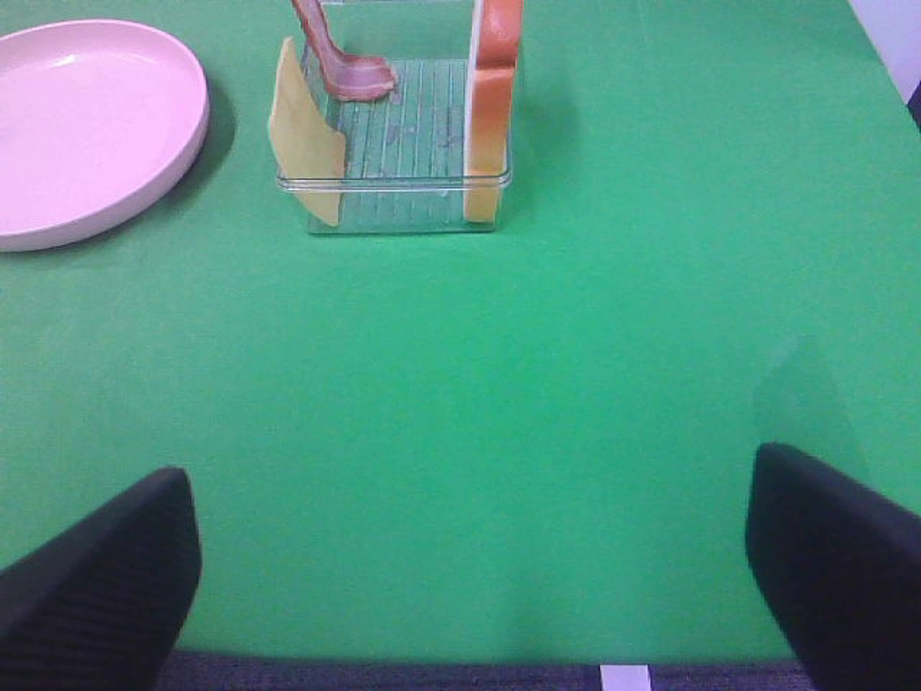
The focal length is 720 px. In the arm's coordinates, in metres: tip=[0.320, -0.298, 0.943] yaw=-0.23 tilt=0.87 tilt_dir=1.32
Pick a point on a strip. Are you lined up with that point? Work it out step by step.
Strip: at (353, 78)
Spot straight below the gripper: (440, 636)
Gap right in the picture ≈ -0.062 m
Gap up in the picture ≈ 0.365 m
Picture right, in the arm's axes = (cos(yaw), sin(yaw)) = (cos(-0.23), sin(-0.23)) = (0.974, -0.228)
Picture up, in the arm's axes = (-sin(yaw), cos(yaw)) = (0.228, 0.974)
Move = gap right × picture right + gap up × picture up = -0.062 × (0.974, -0.228) + 0.365 × (0.228, 0.974) = (0.023, 0.370) m
Target = tip + move = (0.320, -0.298) + (0.023, 0.370) = (0.343, 0.072) m
Distance to move = √(0.023² + 0.370²) = 0.371 m
Lined up (within 0.02 m)? 0.371 ≥ 0.02, so no
